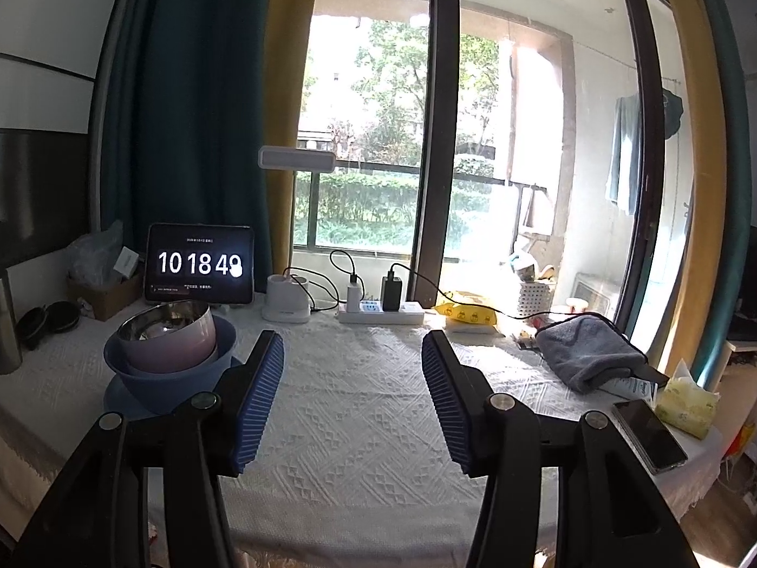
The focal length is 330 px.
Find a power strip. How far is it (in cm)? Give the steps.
Pixel: (409, 314)
Endpoints: (338, 312), (424, 312)
Size in pixels = 424 - 338 = 86 px
Physical size ~ 18.8 cm
Distance from the camera = focal length * physical size / size in pixels = 330 * 18.8 / 86 = 72.1 cm
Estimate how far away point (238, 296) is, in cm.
68.2
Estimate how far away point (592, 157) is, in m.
1.620
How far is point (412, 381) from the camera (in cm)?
48.7
